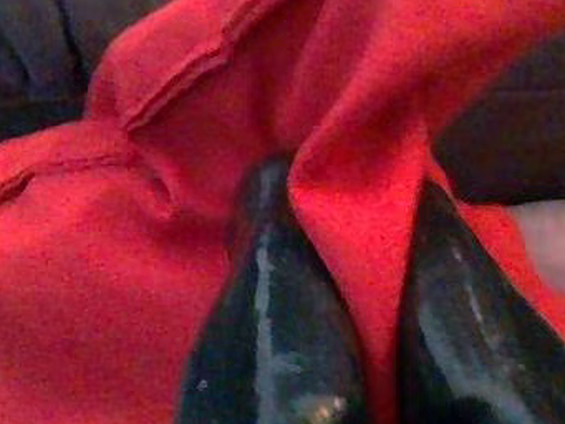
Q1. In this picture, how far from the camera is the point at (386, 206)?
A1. Roughly 2.7 in.

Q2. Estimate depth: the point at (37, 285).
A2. Around 4.2 in.

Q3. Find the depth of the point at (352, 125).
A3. Roughly 2.8 in from the viewpoint.

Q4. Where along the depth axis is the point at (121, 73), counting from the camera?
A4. Estimated at 4.4 in.

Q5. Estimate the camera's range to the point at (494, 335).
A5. Close to 2.3 in.

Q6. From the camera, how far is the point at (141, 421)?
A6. Estimated at 3.9 in.

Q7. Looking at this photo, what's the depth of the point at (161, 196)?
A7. 4.3 in from the camera.

